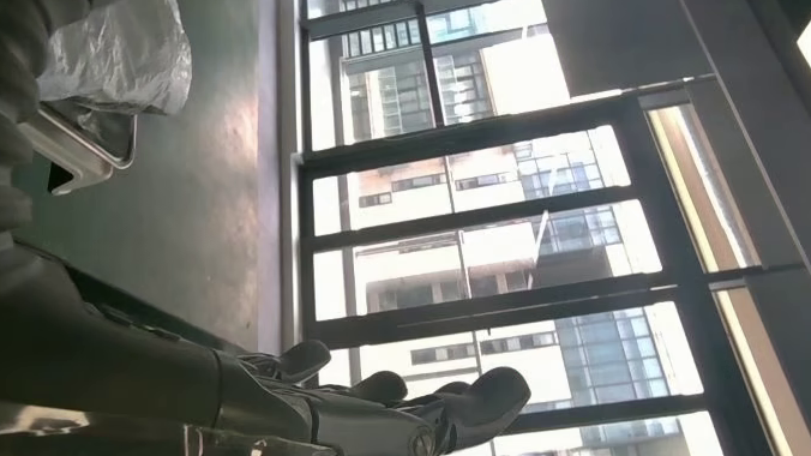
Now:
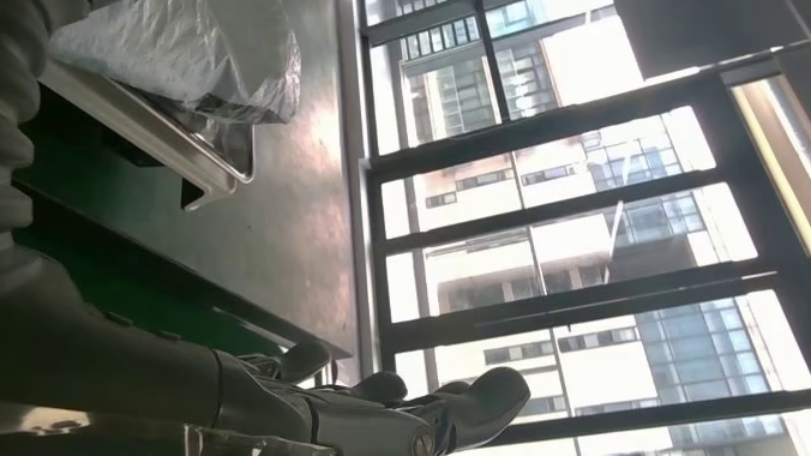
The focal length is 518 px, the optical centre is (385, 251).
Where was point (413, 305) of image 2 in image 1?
[340, 304]
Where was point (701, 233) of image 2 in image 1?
[617, 245]
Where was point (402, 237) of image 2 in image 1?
[332, 234]
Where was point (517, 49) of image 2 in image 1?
[458, 57]
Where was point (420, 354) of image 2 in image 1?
[345, 353]
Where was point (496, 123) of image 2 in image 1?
[431, 127]
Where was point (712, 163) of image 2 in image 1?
[627, 181]
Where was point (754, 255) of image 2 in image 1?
[659, 268]
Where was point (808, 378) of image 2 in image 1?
[698, 384]
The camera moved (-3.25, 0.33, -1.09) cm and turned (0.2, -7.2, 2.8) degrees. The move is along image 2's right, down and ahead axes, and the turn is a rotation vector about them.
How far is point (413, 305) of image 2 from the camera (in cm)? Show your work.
Match in image 1: (340, 304)
Lens distortion: small
Without the rotation = (340, 304) rotated by (-0.2, 7.2, -2.8) degrees = (408, 306)
Parallax in x = 408 - 413 = -5 px, too small to triangulate
Depth ≈ 309.9 cm
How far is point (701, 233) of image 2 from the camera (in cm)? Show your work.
Match in image 1: (617, 245)
Lens distortion: small
Without the rotation = (617, 245) rotated by (-0.2, 7.2, -2.8) degrees = (700, 233)
Parallax in x = 700 - 701 = -1 px, too small to triangulate
Depth ≈ 252.5 cm
